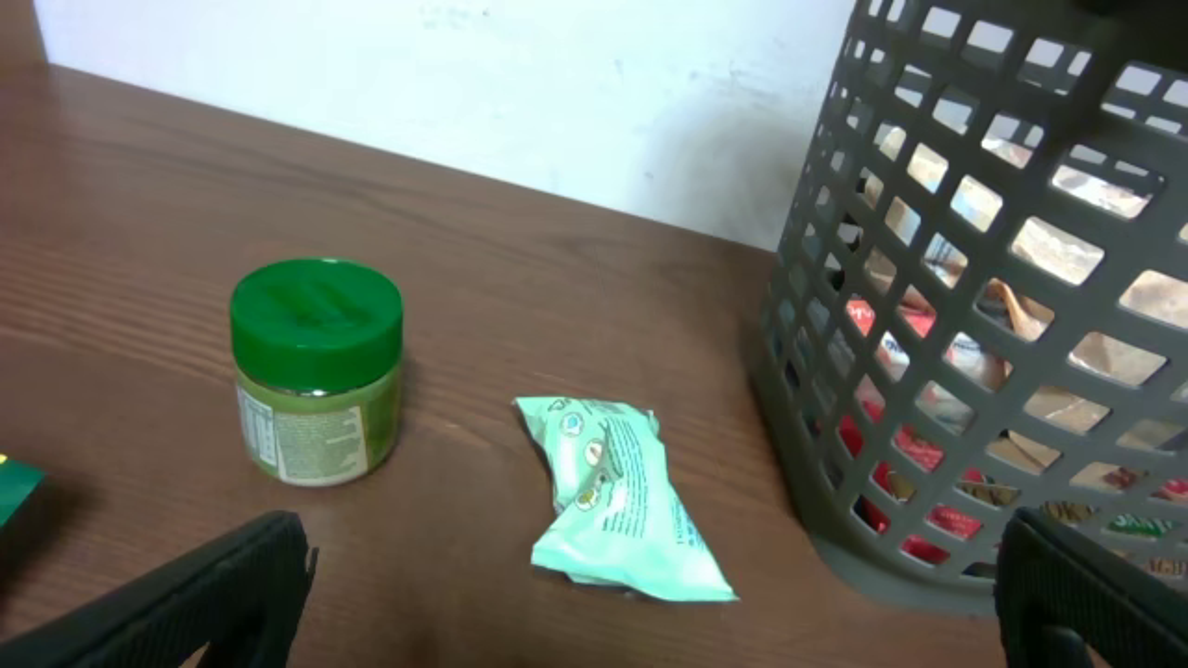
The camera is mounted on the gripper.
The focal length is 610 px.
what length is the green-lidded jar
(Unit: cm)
10
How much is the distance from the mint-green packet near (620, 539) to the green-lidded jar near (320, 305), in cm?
15
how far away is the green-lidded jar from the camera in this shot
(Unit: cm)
24
